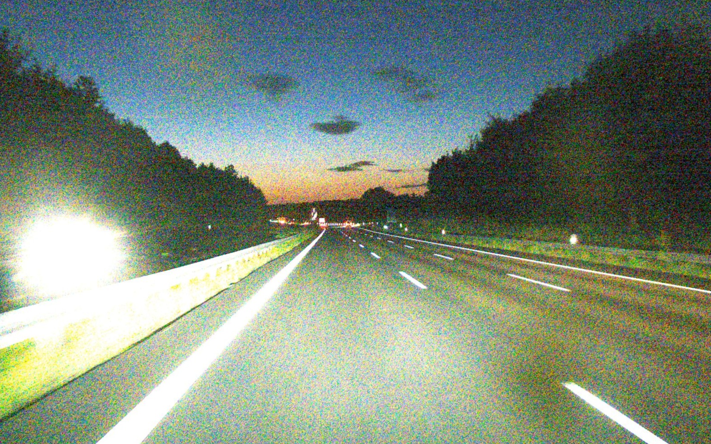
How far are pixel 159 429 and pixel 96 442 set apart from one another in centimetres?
50

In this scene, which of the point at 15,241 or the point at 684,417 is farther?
the point at 15,241

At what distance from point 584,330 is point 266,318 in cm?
506

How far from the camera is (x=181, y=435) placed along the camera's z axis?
222 inches

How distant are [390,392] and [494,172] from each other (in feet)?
219

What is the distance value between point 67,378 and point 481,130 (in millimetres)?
72555

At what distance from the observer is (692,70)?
36.9 m

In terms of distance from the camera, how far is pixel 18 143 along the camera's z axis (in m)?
56.8

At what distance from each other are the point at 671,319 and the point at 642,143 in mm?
32423

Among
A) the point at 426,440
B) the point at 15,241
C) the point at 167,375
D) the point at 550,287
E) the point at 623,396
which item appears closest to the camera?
the point at 426,440

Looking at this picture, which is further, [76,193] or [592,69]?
[76,193]

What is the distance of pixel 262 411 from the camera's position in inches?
243

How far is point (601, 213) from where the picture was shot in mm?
52502

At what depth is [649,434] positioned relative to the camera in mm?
5586

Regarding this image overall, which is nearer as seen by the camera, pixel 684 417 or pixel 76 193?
pixel 684 417

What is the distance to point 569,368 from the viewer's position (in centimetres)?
828

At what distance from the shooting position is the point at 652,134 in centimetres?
3765

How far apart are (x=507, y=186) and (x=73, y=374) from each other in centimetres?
6259

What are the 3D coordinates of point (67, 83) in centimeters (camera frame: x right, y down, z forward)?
(-3071, -1408, 7803)

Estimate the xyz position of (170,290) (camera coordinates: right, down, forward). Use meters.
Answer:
(-3.41, 1.20, 13.50)

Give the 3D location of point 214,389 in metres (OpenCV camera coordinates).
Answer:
(-1.33, 1.50, 6.87)

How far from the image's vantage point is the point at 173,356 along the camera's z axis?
333 inches

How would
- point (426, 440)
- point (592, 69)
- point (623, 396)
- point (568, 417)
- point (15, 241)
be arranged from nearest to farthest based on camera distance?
point (426, 440)
point (568, 417)
point (623, 396)
point (592, 69)
point (15, 241)
